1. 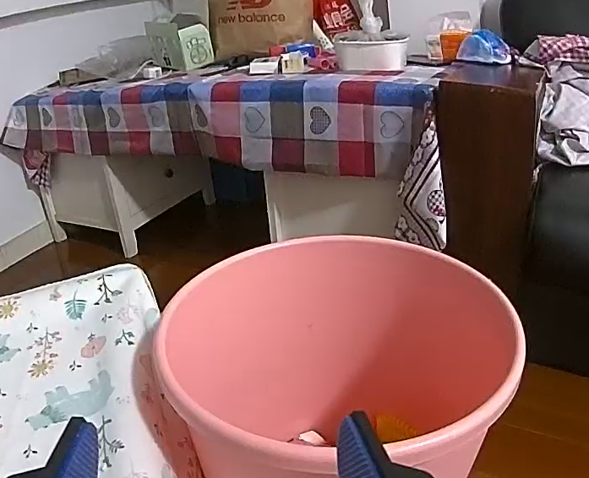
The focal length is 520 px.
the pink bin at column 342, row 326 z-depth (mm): 438
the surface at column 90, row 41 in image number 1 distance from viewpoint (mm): 1767
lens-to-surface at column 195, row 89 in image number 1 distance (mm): 1186
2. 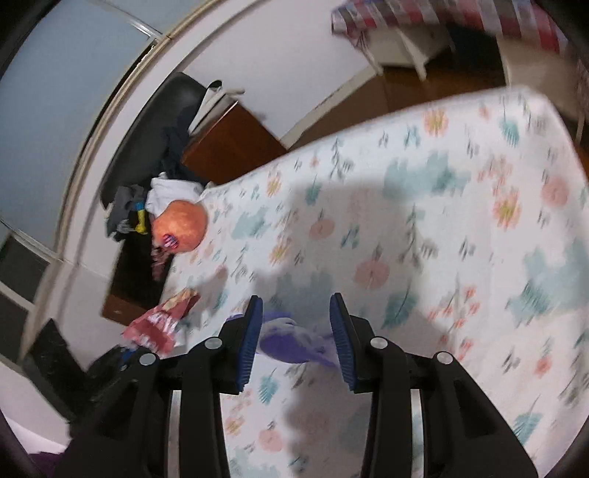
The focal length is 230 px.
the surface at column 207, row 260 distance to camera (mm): 286
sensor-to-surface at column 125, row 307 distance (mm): 628
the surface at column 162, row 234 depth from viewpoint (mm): 288
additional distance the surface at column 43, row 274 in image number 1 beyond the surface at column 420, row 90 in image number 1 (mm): 583
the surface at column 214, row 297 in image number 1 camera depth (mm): 373
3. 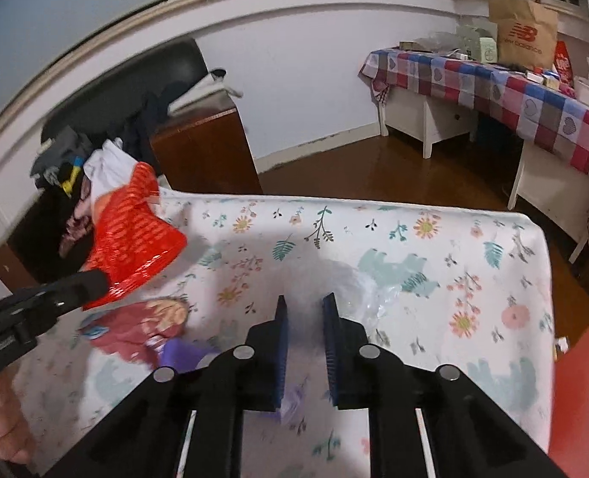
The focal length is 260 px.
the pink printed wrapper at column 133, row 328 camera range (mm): 165
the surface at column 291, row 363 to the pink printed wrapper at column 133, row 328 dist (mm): 121
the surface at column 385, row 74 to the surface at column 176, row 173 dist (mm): 1195
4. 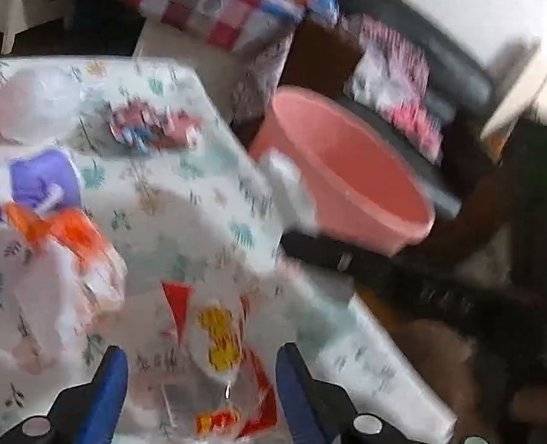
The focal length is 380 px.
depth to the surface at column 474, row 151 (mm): 1240
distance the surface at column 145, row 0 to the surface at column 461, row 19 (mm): 1395
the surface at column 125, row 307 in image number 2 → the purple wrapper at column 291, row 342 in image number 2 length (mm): 827
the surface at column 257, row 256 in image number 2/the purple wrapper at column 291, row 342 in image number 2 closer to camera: purple wrapper at column 291, row 342 in image number 2
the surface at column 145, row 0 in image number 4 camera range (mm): 954
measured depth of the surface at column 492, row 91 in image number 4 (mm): 1493
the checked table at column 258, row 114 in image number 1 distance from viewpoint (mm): 1123
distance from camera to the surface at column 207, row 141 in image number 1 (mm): 1227
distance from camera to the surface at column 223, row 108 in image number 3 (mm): 467
